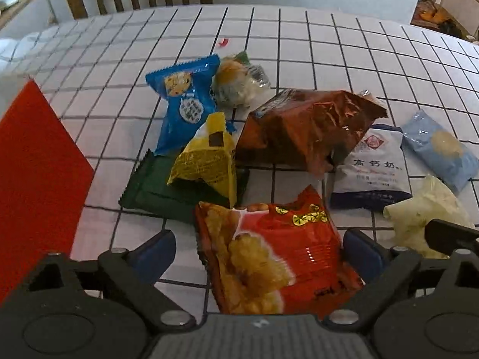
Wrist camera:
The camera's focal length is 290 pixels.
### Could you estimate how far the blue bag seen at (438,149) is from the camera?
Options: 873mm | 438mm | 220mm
220mm

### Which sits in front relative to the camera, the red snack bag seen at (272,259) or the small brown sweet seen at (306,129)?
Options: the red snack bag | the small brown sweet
the red snack bag

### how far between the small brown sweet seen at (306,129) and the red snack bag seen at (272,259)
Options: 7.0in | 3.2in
3.2in

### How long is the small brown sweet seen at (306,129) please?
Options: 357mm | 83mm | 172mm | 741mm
83mm

